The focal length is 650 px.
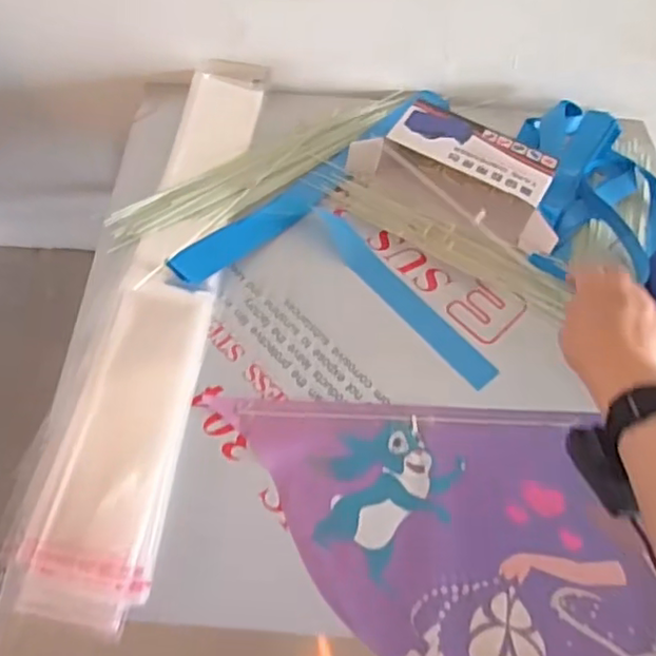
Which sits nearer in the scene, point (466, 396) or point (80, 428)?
point (80, 428)

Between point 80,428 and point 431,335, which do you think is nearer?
point 80,428

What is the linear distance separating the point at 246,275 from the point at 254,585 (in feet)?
1.10

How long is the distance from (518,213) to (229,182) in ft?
1.26

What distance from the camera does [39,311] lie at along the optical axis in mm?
1203

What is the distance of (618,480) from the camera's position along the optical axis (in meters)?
0.50

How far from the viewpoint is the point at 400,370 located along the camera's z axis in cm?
75.7

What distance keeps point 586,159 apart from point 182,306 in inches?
23.39

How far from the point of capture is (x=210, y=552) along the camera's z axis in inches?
24.83

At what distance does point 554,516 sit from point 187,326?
417 millimetres

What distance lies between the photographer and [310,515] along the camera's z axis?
661 millimetres

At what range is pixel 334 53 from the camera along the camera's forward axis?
0.95 meters

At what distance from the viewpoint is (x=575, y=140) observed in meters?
0.94

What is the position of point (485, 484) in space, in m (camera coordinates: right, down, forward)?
(0.155, 0.152, 0.699)

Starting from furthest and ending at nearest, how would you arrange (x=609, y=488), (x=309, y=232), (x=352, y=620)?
1. (x=309, y=232)
2. (x=352, y=620)
3. (x=609, y=488)

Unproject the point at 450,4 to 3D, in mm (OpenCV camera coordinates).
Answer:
(177, -466, 904)

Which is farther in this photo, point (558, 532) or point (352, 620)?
point (558, 532)

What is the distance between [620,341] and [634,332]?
0.01 m

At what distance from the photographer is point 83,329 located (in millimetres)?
708

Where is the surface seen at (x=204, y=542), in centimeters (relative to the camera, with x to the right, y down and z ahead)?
(-11.8, 19.6, 63.3)

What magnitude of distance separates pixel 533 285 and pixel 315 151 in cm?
33.4

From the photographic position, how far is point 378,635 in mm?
616

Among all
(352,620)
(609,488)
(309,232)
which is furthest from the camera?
(309,232)
